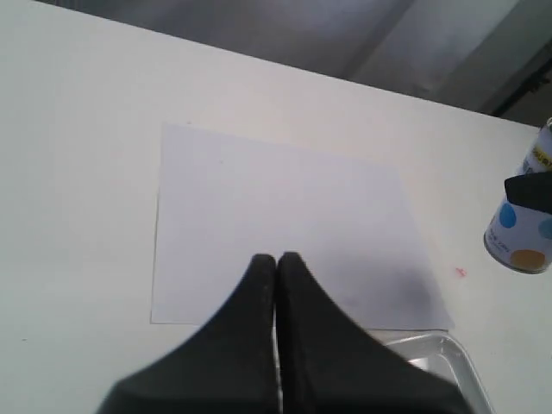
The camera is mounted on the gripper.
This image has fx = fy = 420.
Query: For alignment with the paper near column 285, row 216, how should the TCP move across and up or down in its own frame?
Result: Right by 1.0 centimeters, down by 12.3 centimeters
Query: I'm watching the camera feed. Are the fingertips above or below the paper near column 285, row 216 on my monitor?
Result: Below
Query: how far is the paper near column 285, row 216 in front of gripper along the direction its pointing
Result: 33.1 centimeters
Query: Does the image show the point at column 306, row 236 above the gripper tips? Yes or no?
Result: Yes
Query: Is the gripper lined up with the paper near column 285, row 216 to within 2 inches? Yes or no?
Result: No
